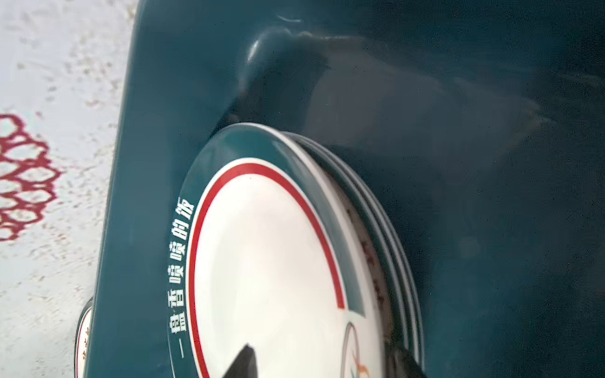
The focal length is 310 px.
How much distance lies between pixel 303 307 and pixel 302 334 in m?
0.013

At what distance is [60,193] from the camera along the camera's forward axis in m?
0.278

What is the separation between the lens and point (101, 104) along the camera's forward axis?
0.790 ft

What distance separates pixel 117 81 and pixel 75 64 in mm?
25

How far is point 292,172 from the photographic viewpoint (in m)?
0.132

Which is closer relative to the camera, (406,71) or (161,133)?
(406,71)

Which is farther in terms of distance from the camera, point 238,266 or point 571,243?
point 238,266

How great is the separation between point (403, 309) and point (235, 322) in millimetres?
118

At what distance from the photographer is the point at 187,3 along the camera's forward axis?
0.164 meters

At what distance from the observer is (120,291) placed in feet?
0.717

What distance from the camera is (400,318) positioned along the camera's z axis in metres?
0.108

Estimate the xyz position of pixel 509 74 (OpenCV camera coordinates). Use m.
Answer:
(0.077, -0.040, 0.109)

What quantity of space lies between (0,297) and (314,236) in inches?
14.60

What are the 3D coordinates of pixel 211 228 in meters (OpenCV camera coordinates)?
(-0.055, 0.023, 0.198)

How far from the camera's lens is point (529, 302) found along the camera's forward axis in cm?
10.8

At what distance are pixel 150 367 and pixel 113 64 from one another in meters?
0.212

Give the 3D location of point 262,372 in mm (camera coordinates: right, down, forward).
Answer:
(-21, 96, 176)

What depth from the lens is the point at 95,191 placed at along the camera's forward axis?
0.965ft

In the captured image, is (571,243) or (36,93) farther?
(36,93)

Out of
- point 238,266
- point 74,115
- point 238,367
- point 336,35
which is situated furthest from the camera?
point 74,115

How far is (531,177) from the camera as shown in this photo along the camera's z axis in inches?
4.25

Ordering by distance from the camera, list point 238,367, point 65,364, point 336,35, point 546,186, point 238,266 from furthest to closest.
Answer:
point 65,364, point 238,266, point 336,35, point 546,186, point 238,367

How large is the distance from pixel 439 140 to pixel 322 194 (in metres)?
0.058
